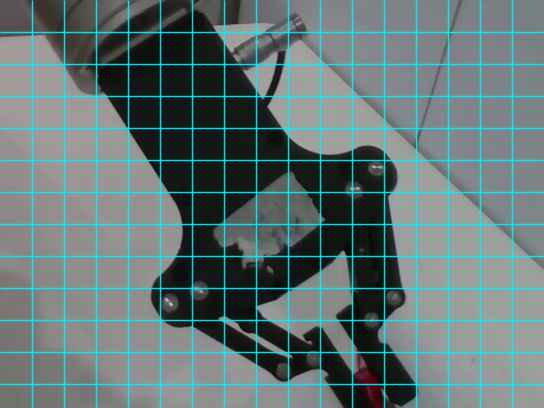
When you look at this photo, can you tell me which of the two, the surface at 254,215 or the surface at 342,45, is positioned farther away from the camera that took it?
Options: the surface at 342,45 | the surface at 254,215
the surface at 342,45
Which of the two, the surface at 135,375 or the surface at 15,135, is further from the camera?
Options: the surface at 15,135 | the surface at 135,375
the surface at 15,135
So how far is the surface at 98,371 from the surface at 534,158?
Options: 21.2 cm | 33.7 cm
33.7 cm
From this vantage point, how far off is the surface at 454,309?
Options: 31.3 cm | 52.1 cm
52.1 cm
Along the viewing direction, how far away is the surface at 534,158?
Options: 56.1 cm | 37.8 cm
56.1 cm
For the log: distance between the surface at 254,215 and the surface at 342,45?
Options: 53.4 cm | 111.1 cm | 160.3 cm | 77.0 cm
53.4 cm
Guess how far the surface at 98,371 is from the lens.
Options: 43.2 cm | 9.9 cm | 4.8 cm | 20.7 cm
43.2 cm
